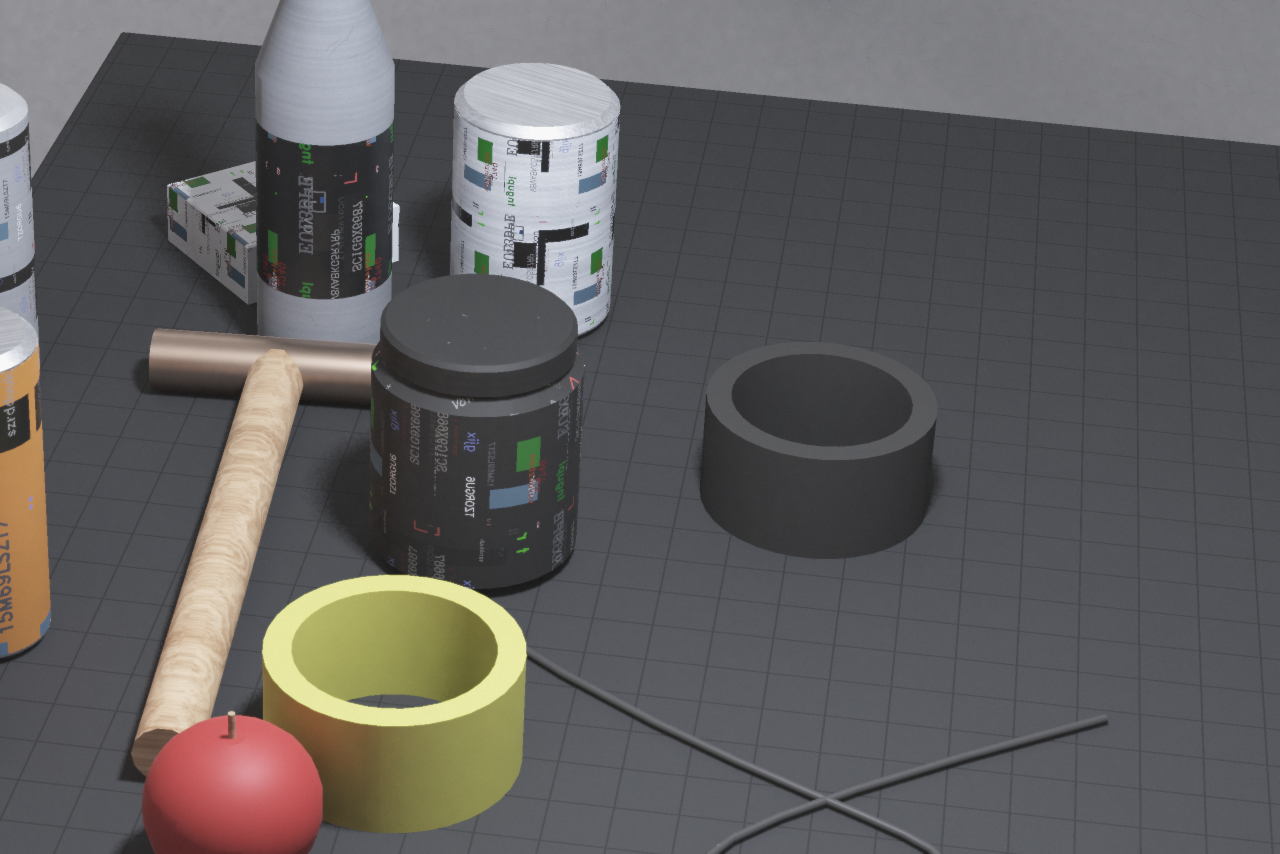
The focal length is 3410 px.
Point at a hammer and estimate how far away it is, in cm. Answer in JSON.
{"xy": [233, 497], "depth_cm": 137.9}
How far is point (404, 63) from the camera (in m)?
1.797
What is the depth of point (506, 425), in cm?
132.8
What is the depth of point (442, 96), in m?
1.765
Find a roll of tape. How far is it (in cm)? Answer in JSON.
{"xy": [403, 657], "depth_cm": 130.3}
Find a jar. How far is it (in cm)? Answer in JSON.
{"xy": [476, 431], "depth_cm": 132.7}
